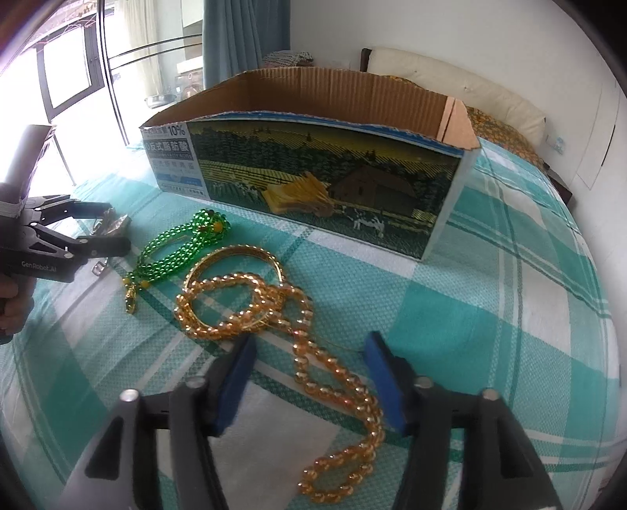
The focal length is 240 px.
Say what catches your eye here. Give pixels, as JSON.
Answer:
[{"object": "amber bead strand", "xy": [333, 388]}, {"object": "gold bangle", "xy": [239, 255]}]

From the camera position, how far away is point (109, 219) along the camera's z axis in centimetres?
18.1

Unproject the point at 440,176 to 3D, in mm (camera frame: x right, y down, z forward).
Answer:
(70, -50, 107)

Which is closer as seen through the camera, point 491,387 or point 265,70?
point 491,387

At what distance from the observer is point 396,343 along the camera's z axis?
12.4 cm

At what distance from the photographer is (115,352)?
0.114m

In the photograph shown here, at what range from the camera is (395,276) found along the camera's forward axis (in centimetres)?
15.1

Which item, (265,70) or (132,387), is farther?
(265,70)

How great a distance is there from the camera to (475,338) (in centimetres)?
12.1

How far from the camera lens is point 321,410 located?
0.338 ft

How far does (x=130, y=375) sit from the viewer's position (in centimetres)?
10.6

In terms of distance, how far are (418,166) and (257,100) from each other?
303mm

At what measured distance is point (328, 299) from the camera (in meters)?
0.142

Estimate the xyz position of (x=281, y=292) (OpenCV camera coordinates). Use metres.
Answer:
(-0.015, 0.012, 0.133)

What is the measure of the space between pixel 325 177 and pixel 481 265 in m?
0.139

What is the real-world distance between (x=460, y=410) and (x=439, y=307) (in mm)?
86

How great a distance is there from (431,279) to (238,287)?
128 millimetres

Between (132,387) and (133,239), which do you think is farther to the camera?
(133,239)
